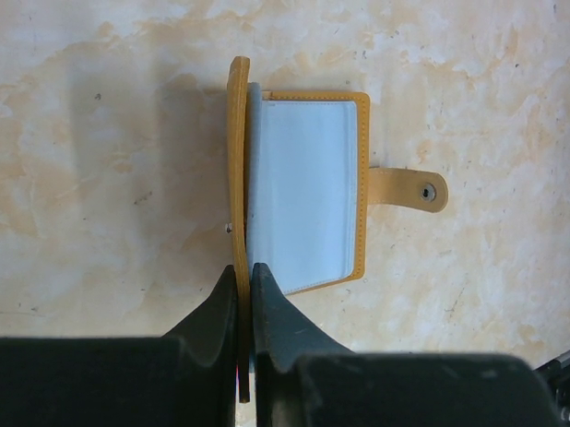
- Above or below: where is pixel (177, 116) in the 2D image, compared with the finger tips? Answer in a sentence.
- Pixel (177, 116) appears above the finger tips in the 2D image.
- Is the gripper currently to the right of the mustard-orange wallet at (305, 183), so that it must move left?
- no
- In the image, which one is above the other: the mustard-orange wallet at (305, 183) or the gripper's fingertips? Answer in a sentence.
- In the image, the mustard-orange wallet at (305, 183) is above the gripper's fingertips.
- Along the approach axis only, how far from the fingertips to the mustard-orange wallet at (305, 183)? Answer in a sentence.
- The remaining forward travel before the fingers are even with the mustard-orange wallet at (305, 183) is 55 millimetres.
